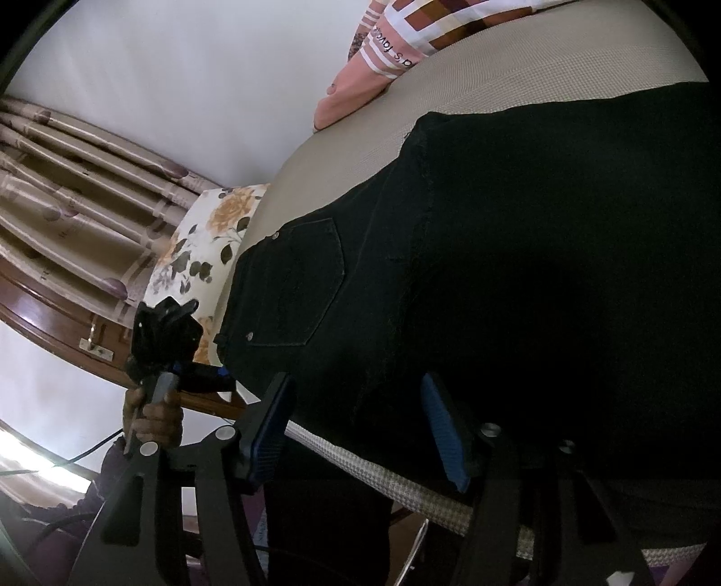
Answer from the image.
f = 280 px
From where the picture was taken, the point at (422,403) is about 0.112m away.
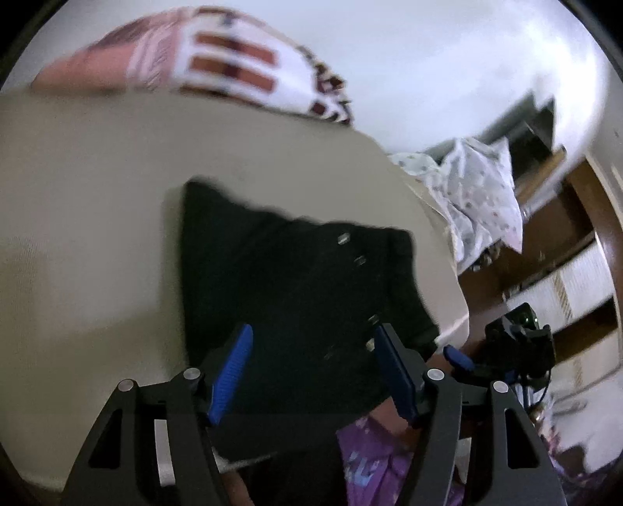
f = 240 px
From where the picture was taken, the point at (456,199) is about 0.896m away.
